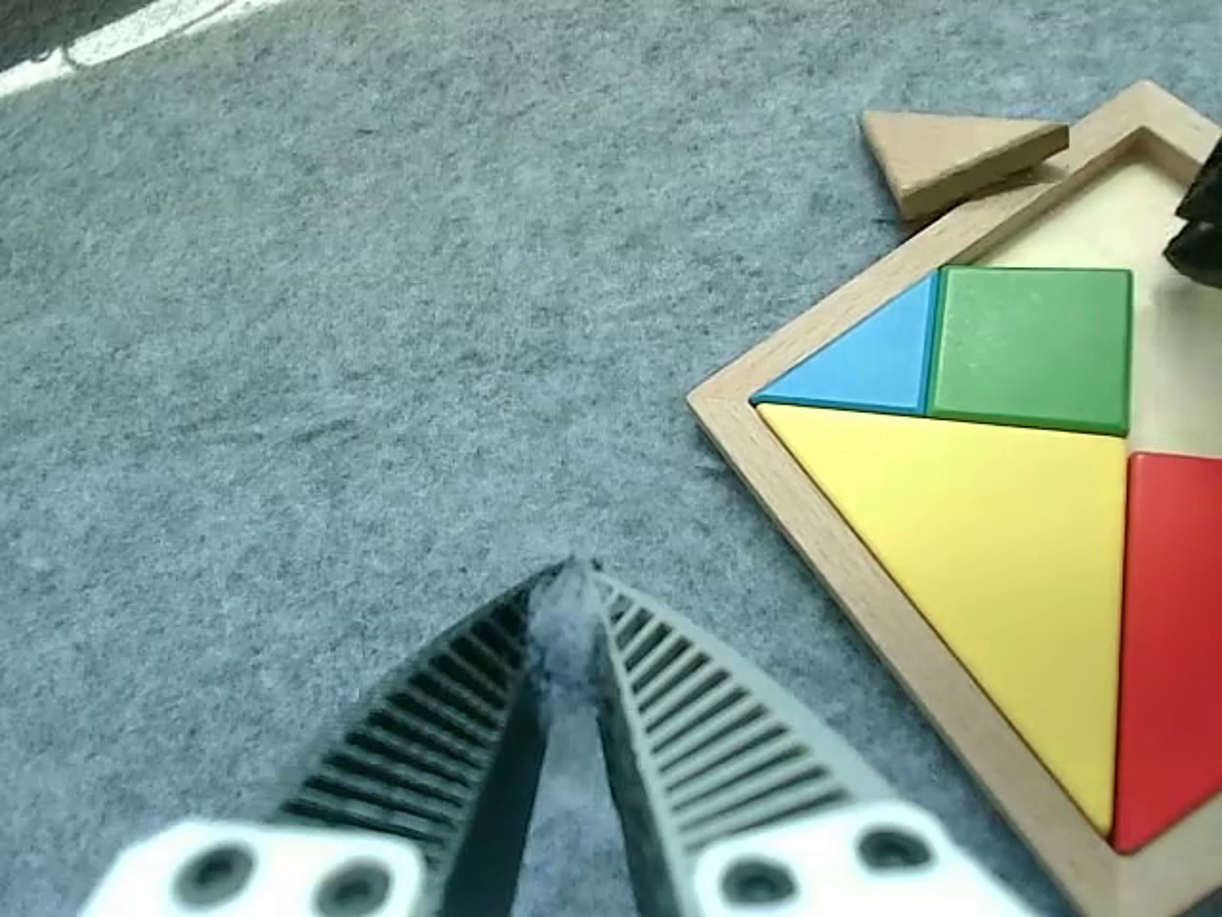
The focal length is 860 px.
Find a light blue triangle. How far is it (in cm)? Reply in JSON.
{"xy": [875, 367], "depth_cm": 17.8}
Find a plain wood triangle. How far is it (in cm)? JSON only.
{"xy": [936, 157], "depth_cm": 18.8}
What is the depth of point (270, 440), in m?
0.223
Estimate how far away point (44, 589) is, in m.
0.225
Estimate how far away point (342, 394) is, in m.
0.222
